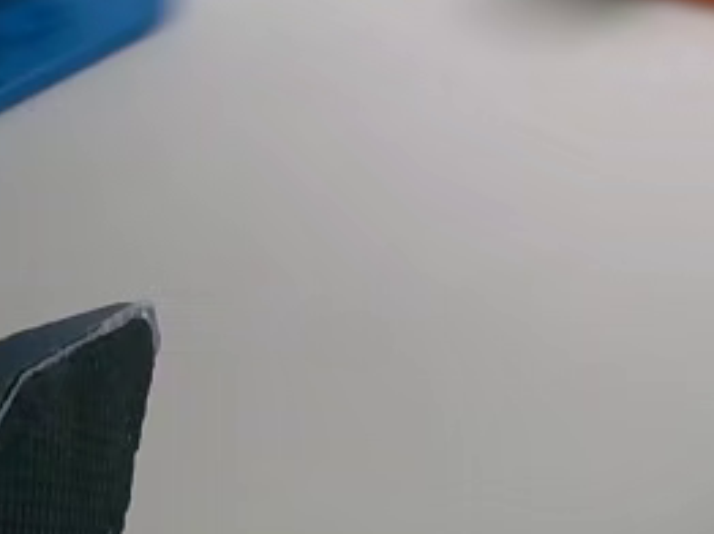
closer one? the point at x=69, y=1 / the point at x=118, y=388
point at x=118, y=388

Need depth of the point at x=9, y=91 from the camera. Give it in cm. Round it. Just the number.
22

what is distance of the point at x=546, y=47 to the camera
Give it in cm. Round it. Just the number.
23

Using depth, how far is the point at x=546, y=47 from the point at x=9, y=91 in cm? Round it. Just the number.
11

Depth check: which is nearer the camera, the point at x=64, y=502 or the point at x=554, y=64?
point at x=64, y=502

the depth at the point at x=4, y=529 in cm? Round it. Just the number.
7

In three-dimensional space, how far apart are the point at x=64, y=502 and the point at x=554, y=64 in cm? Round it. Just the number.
17

